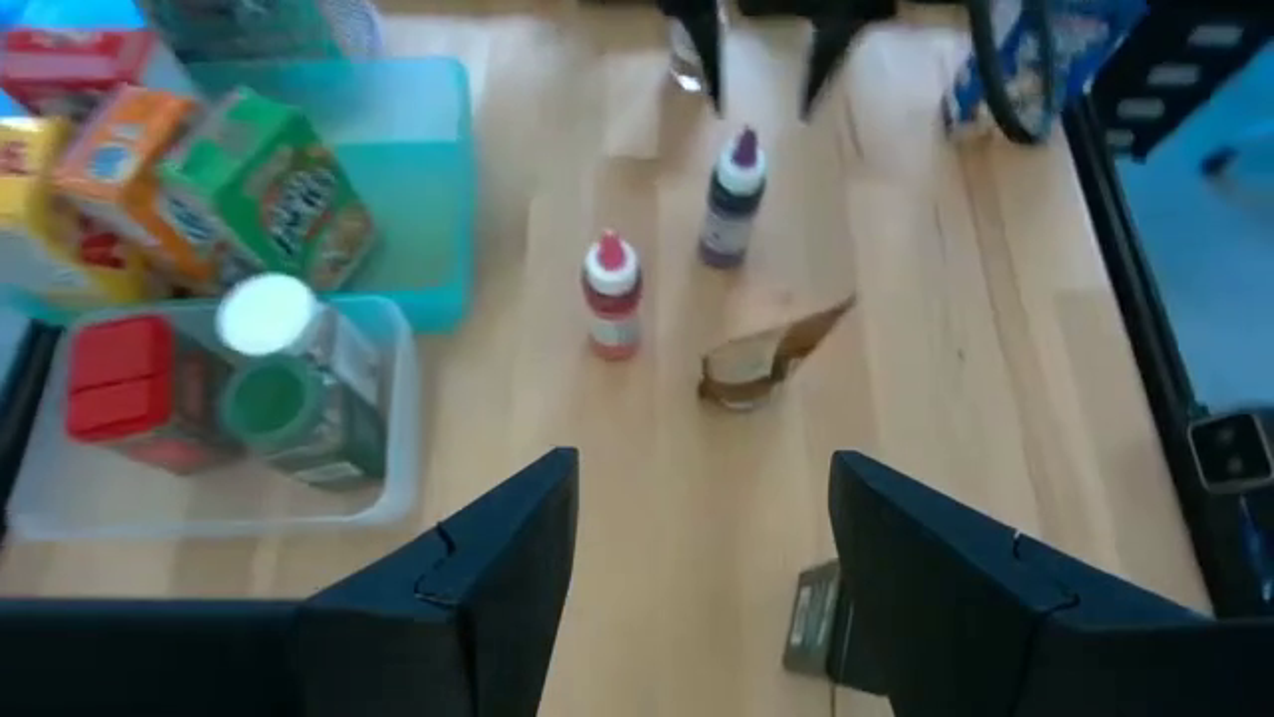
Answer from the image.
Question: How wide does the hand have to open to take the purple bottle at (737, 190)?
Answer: 3.1 cm

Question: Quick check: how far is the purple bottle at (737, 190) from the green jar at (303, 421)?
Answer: 26.2 cm

